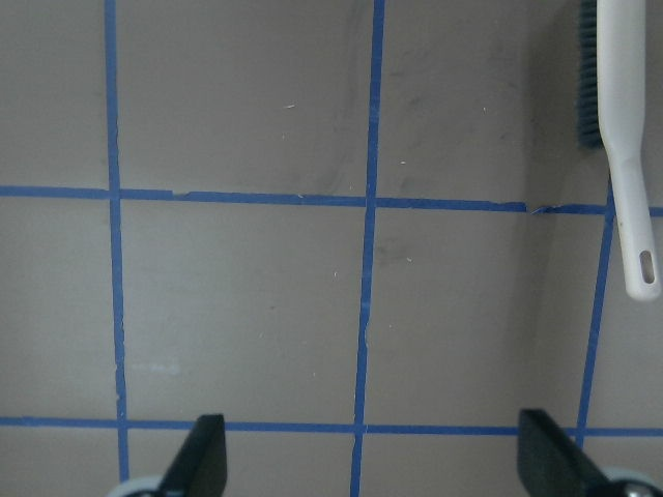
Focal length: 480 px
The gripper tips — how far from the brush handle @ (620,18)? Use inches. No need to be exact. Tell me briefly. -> I estimate 16 in.
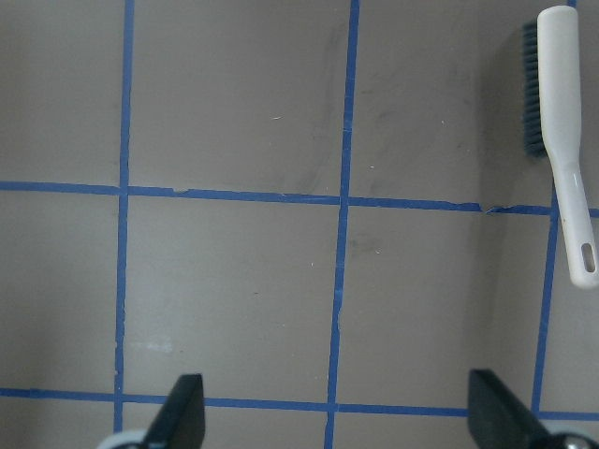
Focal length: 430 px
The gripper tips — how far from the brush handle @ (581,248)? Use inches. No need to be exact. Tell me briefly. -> I estimate 14 in.
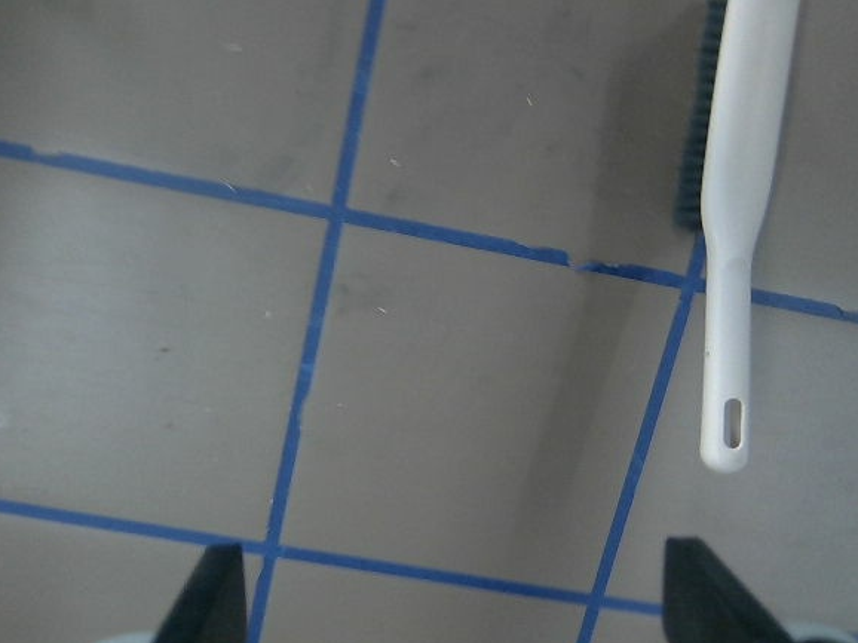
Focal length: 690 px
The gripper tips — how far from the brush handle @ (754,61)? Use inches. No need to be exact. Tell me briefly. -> I estimate 14 in.
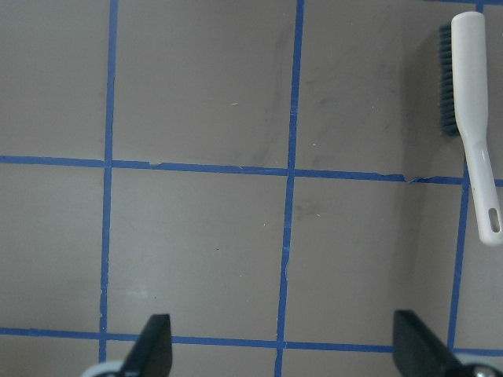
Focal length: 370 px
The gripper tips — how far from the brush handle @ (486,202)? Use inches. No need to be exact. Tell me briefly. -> I estimate 14 in.
